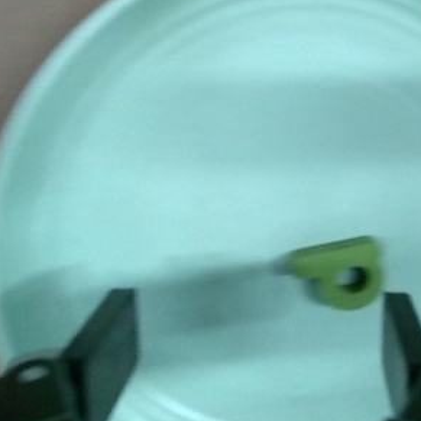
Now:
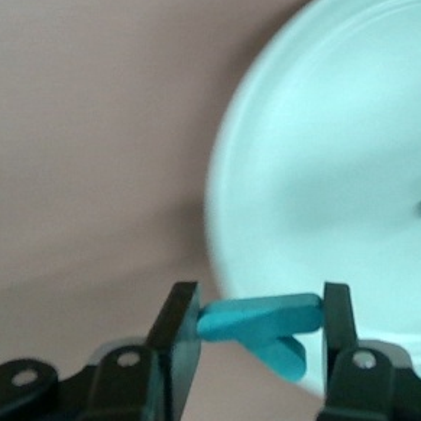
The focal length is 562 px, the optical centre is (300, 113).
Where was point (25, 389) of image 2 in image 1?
on the gripper
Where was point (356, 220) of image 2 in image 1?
[194, 256]
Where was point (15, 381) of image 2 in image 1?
on the gripper
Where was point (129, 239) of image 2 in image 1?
out of view
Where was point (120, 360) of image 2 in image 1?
on the gripper
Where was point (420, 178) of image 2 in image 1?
[287, 225]
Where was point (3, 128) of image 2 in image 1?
out of view
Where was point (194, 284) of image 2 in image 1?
on the gripper
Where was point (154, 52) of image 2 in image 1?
out of view
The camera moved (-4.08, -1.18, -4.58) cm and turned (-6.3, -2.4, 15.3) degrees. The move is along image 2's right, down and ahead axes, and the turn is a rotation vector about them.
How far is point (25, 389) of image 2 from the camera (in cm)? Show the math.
In image 1: it moves with the camera, so can't triangulate
Depth ≈ 10.5 cm
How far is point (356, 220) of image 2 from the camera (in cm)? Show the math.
In image 1: (194, 256)
Lens distortion: small
With the camera's turn undone = (194, 256) rotated by (6.3, 2.4, -15.3) degrees = (252, 211)
Parallax in x = 252 − 356 = -104 px
Pixels from centre = 252 − 300 = -48 px
Depth = (focal length × move right − pixels from centre × move ahead) / parallax = (562 × (-4.08) − (-48) × (-4.58)) / (-104) = (-2292.96 − 219.84) / (-104) = -2512.8 / (-104) = 24.2 cm
